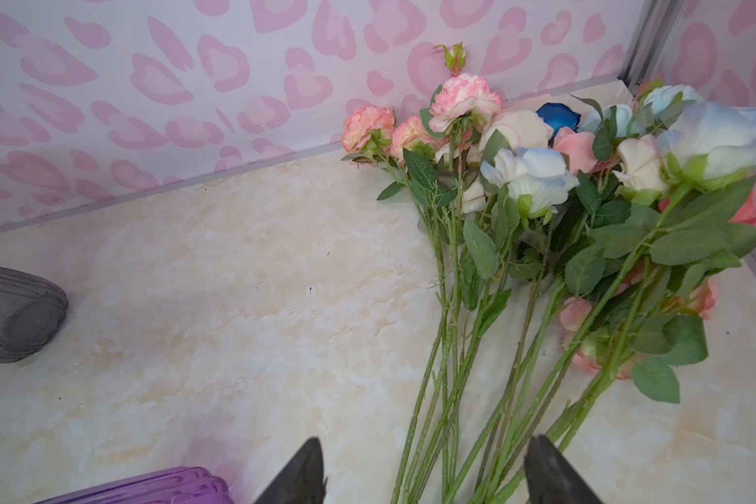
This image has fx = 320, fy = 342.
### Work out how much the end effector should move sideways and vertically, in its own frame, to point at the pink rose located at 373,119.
57 mm left, then 63 mm up

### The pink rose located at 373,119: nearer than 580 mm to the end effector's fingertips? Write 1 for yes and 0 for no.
1

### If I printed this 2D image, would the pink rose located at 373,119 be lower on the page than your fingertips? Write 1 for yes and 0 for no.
0

